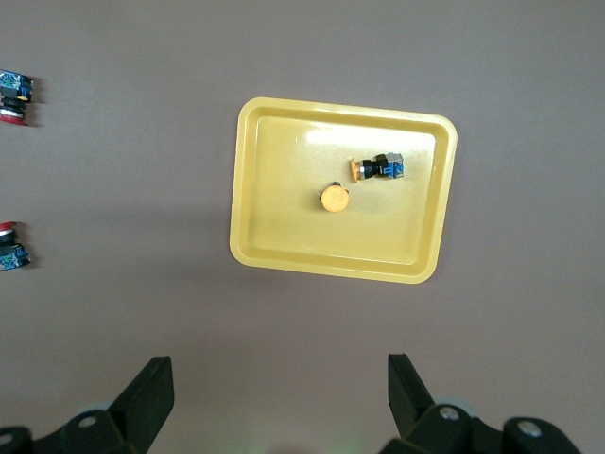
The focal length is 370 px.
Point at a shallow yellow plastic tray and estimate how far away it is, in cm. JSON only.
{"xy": [297, 146], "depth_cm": 58.4}
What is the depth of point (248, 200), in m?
0.594
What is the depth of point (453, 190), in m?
0.581
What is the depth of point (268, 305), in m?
0.628
